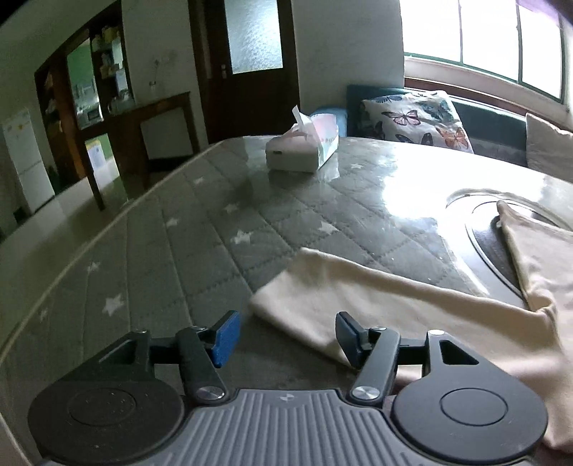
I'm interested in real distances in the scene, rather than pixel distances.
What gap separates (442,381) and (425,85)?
7.654 feet

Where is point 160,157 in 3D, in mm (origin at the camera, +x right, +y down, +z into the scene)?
(-1273, -940, 2315)

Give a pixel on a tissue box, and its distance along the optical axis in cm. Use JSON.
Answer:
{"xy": [303, 151], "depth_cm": 36.0}

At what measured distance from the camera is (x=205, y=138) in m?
2.129

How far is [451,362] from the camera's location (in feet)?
0.237

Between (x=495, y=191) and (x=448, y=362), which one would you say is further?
(x=495, y=191)

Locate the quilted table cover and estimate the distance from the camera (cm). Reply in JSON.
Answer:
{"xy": [201, 229], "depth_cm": 28.5}

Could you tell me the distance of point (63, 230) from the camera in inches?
75.10

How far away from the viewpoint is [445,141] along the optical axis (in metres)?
1.208

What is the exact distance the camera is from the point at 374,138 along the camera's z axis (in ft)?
4.506

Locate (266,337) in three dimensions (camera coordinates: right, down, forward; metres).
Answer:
(-0.015, 0.058, 0.174)

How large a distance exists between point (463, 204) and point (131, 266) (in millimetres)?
410

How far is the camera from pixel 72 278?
236 millimetres

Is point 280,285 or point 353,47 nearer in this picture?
point 280,285

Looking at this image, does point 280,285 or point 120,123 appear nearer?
point 280,285

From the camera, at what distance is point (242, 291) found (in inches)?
8.22

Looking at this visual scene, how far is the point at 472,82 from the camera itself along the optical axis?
1.616m

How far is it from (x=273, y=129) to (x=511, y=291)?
2.195 m

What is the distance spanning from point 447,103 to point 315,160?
58.92 inches

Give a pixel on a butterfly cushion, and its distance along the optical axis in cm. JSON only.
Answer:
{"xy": [417, 120], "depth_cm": 124.1}
